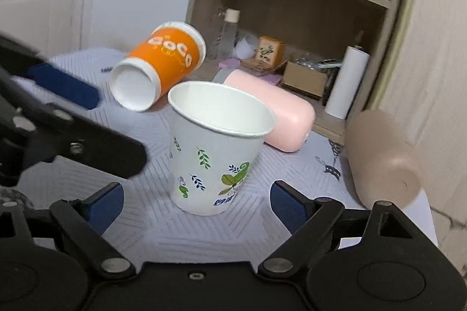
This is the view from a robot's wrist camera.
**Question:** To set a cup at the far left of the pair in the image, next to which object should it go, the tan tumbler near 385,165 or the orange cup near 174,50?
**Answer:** The orange cup

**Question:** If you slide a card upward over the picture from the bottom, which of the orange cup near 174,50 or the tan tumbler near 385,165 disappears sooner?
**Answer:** The tan tumbler

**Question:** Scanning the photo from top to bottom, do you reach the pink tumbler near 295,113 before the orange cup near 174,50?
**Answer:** No

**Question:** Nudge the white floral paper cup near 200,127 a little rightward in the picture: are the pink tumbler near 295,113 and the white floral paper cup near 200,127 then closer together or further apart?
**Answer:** Closer together

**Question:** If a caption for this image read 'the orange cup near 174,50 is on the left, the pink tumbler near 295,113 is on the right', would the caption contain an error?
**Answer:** No

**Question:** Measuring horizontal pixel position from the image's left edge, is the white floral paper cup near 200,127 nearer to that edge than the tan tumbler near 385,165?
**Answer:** Yes

